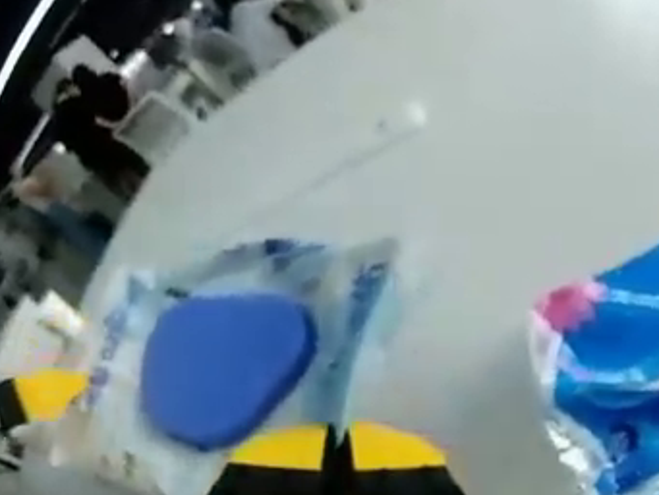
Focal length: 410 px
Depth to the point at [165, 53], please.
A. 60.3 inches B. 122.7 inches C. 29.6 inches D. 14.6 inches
B. 122.7 inches
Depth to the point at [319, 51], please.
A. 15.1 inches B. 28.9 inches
B. 28.9 inches
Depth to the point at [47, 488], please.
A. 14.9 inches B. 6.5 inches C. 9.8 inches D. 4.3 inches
A. 14.9 inches
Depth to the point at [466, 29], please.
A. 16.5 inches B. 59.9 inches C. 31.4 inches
A. 16.5 inches
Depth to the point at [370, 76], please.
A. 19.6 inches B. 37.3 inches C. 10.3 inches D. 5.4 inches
A. 19.6 inches
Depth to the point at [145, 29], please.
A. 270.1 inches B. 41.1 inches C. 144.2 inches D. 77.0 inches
C. 144.2 inches
